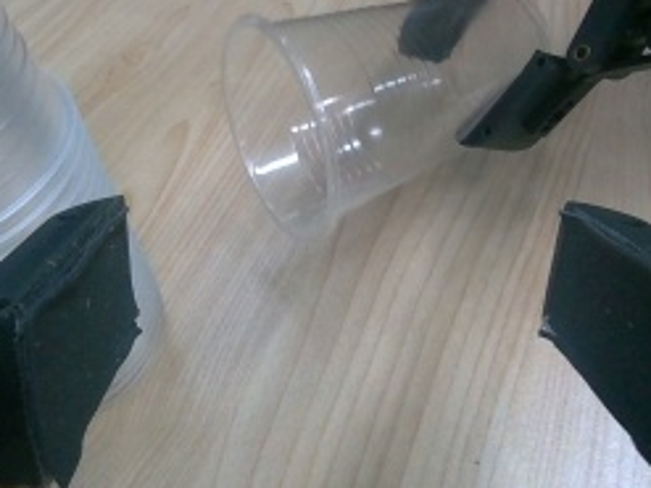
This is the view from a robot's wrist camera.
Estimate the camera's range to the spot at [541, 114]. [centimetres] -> 18.2
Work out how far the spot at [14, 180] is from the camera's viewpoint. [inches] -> 4.8
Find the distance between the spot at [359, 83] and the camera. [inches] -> 6.1
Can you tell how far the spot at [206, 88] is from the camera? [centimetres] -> 29.0
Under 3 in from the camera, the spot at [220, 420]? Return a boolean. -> false
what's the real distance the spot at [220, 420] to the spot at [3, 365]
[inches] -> 5.0
